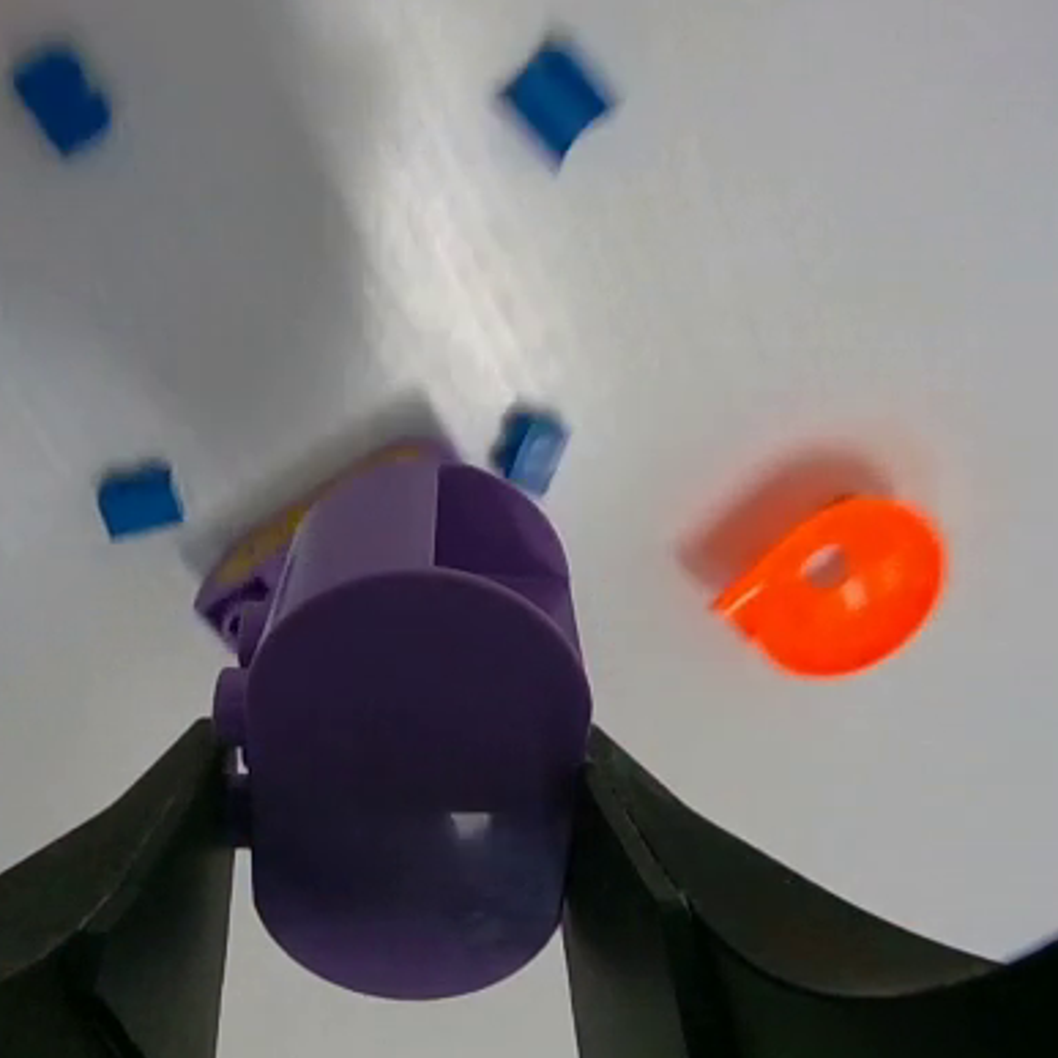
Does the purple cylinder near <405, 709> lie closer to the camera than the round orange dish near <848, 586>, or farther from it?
closer
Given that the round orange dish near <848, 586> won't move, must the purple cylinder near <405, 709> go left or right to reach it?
right
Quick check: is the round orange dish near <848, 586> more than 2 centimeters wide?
yep
